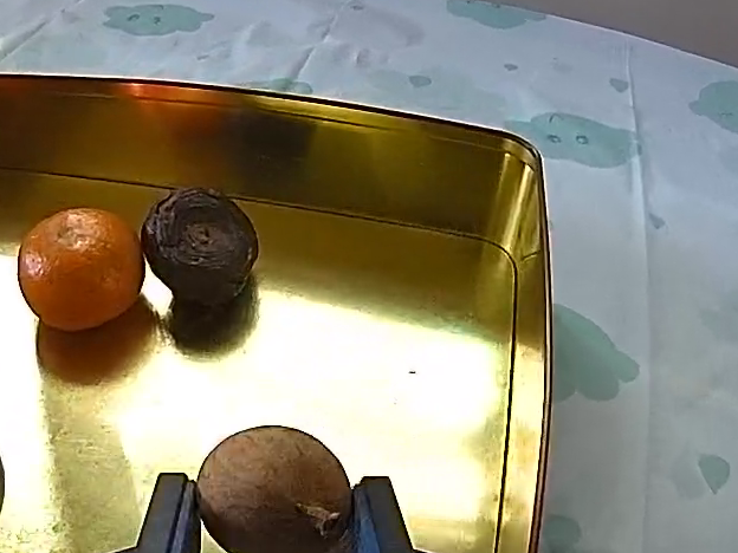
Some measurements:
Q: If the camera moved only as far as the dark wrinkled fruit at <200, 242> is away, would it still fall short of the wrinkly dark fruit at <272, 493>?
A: no
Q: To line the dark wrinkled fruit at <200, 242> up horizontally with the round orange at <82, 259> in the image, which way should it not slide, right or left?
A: right
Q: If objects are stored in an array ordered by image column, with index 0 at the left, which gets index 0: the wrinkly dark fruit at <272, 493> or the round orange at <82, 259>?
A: the round orange
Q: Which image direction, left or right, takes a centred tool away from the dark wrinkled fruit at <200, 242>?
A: right
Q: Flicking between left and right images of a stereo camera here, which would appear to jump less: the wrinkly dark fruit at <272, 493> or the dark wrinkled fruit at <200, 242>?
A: the dark wrinkled fruit
